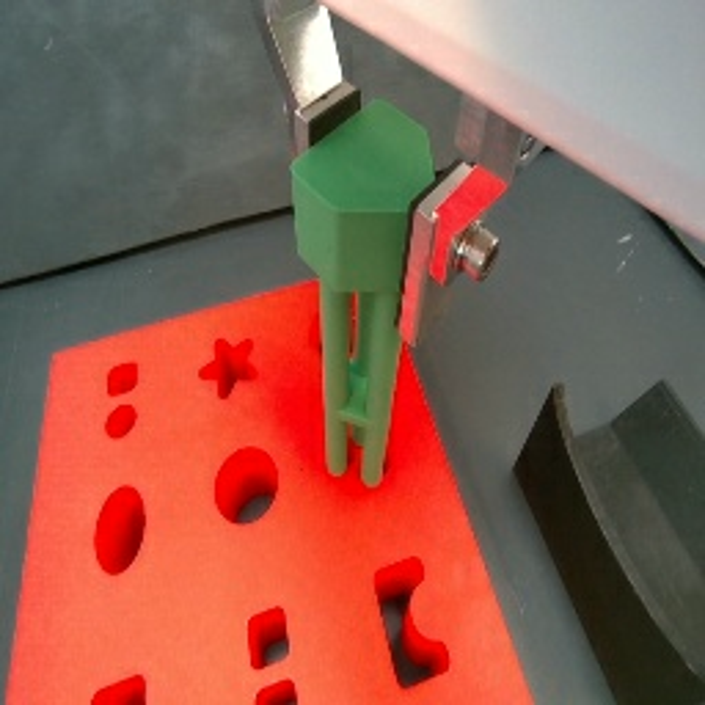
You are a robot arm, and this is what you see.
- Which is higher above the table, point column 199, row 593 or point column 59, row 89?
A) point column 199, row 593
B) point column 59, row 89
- B
